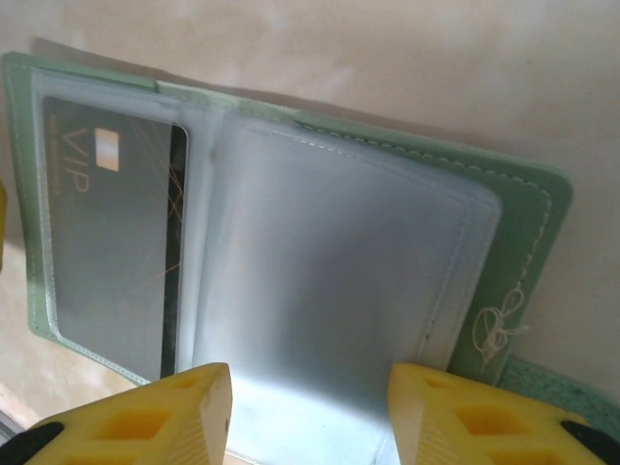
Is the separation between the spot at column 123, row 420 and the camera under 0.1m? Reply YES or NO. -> YES
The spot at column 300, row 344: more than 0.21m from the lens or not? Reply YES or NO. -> NO
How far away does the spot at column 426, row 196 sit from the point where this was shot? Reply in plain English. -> About 0.082m.
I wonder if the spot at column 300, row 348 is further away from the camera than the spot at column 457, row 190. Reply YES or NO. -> YES
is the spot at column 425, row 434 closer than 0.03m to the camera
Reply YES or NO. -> NO
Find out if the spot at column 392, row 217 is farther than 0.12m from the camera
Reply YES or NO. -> NO
